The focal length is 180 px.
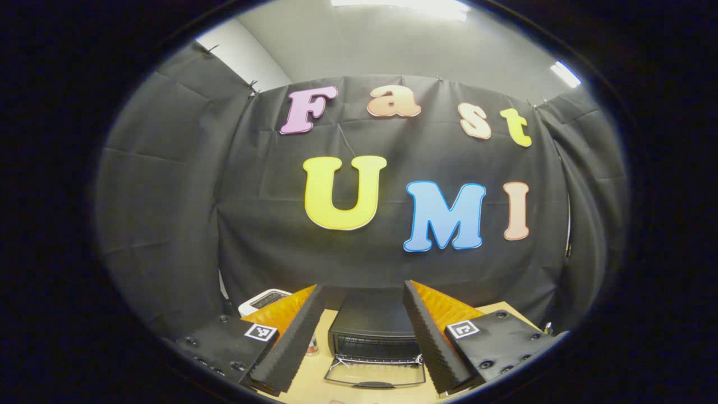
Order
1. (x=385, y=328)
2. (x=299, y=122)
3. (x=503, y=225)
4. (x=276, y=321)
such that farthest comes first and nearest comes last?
(x=299, y=122) → (x=503, y=225) → (x=385, y=328) → (x=276, y=321)

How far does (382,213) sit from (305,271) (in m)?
0.438

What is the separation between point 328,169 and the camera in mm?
749

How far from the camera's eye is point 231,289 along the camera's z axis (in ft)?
2.374

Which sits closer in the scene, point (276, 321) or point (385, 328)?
point (276, 321)

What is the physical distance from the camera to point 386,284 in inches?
26.74

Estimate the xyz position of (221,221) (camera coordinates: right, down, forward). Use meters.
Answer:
(-0.711, 0.102, 0.720)

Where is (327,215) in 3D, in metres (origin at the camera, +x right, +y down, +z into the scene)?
(-0.133, 0.050, 0.727)

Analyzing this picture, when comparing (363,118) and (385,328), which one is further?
(363,118)

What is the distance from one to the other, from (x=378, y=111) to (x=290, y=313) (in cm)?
90.4

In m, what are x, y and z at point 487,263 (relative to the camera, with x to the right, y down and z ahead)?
(0.580, 0.305, 0.625)

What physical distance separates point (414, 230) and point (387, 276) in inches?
9.68

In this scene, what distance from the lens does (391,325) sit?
1.222 ft

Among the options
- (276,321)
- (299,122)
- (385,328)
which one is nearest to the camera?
(276,321)

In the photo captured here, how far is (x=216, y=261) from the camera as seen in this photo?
655mm

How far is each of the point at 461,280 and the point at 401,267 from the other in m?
0.297

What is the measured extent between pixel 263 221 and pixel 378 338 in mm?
709

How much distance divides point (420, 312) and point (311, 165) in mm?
765

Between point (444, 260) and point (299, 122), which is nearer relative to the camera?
point (444, 260)

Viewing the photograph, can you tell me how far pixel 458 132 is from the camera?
695mm

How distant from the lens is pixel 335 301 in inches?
27.54

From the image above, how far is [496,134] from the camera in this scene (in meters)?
0.664

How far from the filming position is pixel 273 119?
807 millimetres
